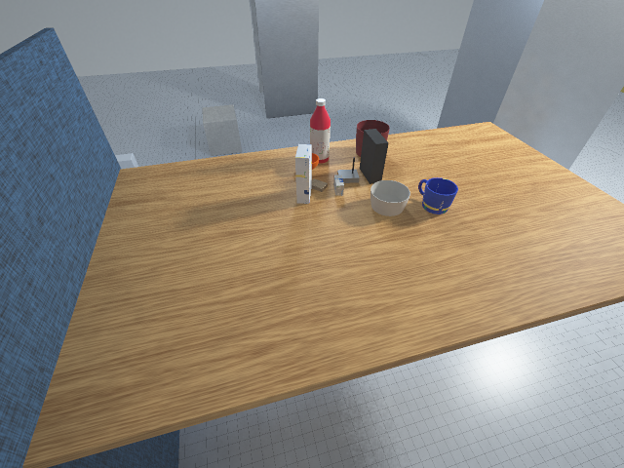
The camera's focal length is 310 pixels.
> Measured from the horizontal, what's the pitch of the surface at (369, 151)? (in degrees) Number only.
90
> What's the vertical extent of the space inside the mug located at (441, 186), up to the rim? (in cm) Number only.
7.1
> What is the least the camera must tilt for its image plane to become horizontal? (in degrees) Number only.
47
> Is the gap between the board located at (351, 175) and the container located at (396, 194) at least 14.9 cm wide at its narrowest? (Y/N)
N
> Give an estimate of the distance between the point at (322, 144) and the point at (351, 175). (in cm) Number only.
15.2
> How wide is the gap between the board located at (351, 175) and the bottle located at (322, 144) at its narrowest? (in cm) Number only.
8.8
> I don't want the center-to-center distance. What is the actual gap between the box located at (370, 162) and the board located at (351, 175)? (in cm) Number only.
2.3
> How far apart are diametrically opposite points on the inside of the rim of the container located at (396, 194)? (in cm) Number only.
11.0
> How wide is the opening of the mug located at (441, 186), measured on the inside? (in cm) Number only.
8.2
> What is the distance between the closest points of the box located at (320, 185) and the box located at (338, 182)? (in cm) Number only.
2.1
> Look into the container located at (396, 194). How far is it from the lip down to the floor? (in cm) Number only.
4.7
